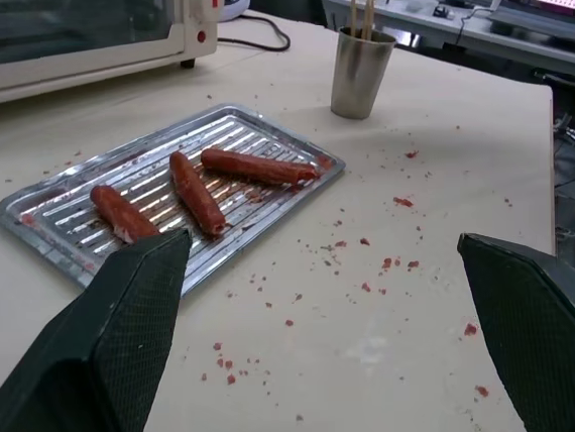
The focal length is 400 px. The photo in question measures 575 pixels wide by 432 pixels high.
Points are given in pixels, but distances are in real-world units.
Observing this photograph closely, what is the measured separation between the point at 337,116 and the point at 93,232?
0.292m

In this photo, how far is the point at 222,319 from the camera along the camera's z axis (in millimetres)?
206

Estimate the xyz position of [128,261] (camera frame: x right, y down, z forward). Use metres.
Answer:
(-0.030, 0.009, 0.076)

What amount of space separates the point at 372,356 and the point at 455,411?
4.4 cm

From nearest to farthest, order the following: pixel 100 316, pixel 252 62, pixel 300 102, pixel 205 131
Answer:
pixel 100 316 < pixel 205 131 < pixel 300 102 < pixel 252 62

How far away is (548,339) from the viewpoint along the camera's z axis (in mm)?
67

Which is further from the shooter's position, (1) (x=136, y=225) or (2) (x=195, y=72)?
(2) (x=195, y=72)

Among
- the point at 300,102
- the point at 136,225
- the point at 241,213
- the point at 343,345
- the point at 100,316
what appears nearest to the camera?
the point at 100,316

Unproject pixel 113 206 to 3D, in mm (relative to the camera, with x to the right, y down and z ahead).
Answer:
(-107, -6, 247)

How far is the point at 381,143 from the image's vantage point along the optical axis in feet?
1.314

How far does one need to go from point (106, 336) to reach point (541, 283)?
0.074m

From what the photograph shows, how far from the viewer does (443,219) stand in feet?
0.999

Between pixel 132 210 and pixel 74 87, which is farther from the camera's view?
pixel 74 87

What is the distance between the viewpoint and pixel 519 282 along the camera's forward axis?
0.076 meters

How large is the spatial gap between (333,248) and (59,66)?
281 millimetres

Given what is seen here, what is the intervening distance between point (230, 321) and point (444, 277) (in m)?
0.138

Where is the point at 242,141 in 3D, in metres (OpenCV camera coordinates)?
(-0.040, -0.066, 0.357)

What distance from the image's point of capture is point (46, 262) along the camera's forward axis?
22.1 centimetres

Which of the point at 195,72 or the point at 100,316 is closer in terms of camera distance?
the point at 100,316

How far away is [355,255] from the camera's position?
258 mm

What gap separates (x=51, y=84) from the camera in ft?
1.118

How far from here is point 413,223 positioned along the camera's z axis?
295 millimetres

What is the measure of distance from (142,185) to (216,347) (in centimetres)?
14.4
